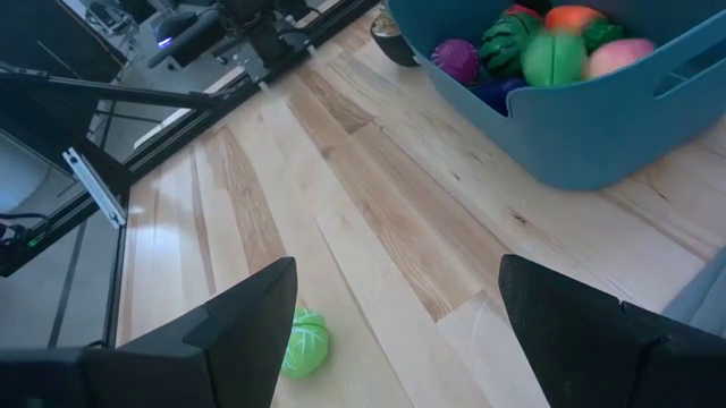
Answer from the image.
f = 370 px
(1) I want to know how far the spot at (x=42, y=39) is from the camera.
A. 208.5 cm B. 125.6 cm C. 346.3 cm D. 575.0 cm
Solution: C
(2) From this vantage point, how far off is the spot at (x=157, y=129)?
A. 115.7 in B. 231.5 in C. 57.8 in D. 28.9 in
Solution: D
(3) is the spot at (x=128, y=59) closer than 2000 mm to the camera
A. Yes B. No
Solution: B
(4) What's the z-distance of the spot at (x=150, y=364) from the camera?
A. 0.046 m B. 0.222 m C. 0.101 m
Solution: A
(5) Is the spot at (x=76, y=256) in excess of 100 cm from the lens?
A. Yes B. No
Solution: B
